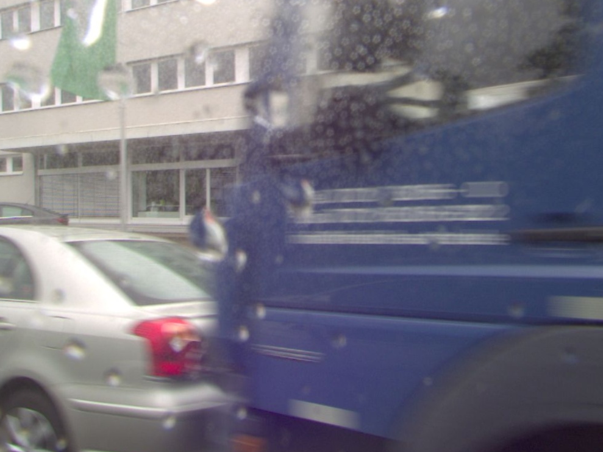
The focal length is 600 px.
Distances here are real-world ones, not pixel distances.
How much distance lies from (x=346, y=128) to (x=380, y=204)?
0.81ft

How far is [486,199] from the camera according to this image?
158cm

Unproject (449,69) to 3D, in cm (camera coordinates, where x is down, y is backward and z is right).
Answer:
(-88, -354, 86)

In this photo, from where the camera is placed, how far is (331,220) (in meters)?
1.86

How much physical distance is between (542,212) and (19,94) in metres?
32.1

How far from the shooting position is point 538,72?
355cm

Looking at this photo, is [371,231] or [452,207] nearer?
[452,207]

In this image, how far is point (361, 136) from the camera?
1.64 m

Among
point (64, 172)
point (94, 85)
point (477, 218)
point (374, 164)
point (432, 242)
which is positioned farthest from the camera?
point (64, 172)

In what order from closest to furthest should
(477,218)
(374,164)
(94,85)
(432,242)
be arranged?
(432,242) < (477,218) < (374,164) < (94,85)

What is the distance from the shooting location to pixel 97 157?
3220 cm

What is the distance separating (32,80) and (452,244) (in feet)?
102

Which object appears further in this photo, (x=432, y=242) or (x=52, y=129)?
(x=52, y=129)

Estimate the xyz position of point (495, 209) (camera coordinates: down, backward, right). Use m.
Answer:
(-0.04, -1.57, 0.49)

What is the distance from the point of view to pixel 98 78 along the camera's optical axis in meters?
9.52

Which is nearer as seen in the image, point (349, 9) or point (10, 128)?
point (349, 9)

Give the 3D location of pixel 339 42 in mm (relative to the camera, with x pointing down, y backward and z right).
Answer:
(-521, -1760, 110)

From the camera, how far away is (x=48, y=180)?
28347 mm

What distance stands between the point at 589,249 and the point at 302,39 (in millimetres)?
1066

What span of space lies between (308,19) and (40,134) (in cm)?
2648

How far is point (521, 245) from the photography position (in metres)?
1.61

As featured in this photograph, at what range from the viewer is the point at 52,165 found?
1149 inches

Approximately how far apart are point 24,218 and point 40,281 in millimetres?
15499
